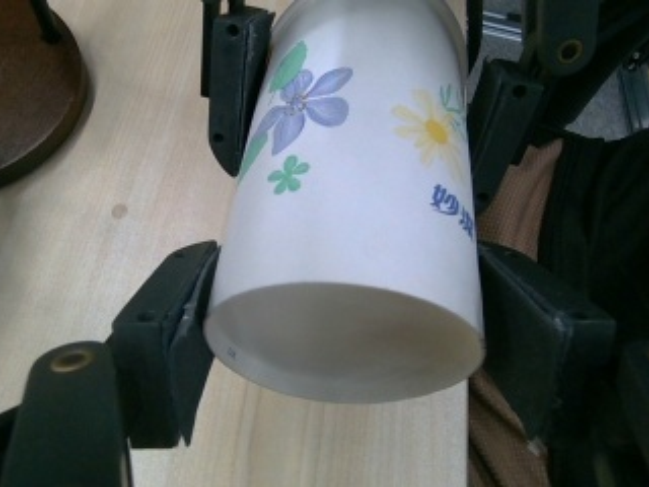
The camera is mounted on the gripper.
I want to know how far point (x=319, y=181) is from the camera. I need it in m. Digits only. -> 0.070
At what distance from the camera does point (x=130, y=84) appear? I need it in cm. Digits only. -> 19.8
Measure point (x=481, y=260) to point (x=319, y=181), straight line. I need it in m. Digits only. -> 0.036
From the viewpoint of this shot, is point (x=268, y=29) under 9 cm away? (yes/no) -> No
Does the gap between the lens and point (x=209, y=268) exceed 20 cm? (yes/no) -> No
